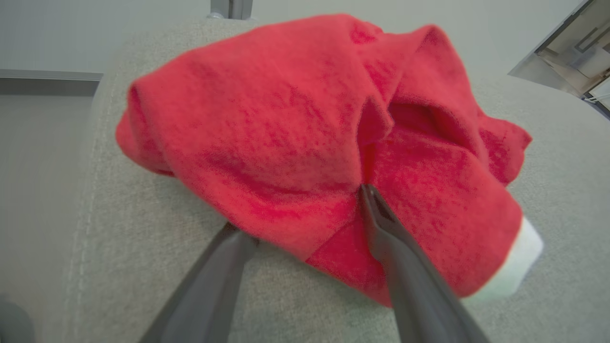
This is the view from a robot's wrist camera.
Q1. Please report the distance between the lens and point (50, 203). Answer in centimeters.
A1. approximately 41.3 centimeters

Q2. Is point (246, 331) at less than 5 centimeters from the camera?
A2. no

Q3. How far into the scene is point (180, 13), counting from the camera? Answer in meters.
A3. approximately 0.445 meters

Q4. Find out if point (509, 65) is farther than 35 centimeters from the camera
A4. yes

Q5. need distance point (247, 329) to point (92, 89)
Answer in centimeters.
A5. approximately 79.3 centimeters

